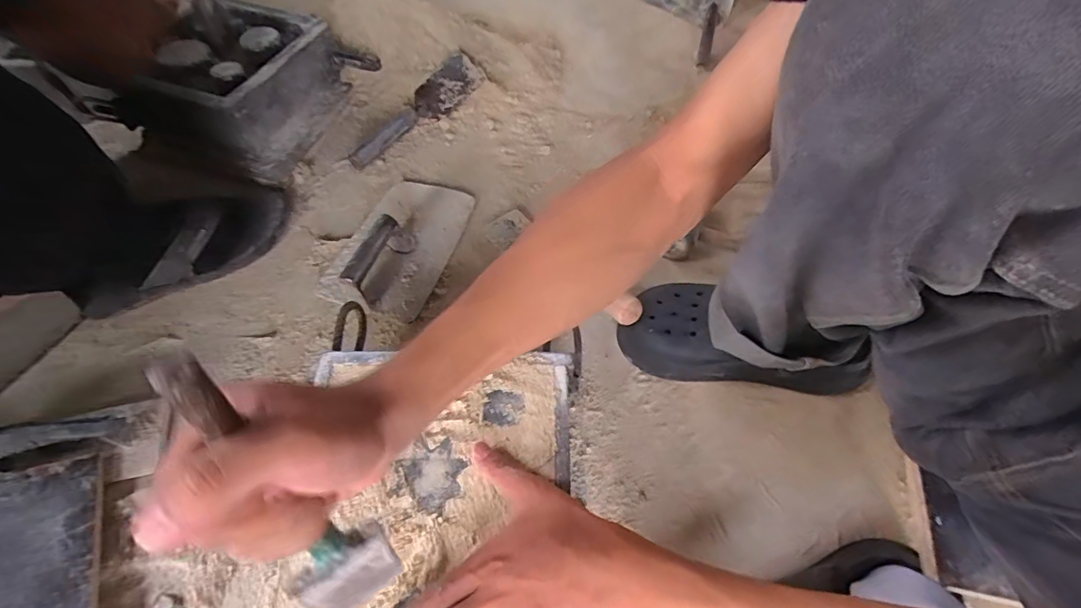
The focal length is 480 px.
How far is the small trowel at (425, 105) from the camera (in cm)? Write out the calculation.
Edge pixels: (360, 169), (470, 59)
Real size: about 25.6 cm
Size in pixels = sqrt((470 - 360)^2 + (169 - 59)^2) = 156 px
Depth = focal length * real size / size in pixels = 480 * 25.6 / 156 = 78.8 cm
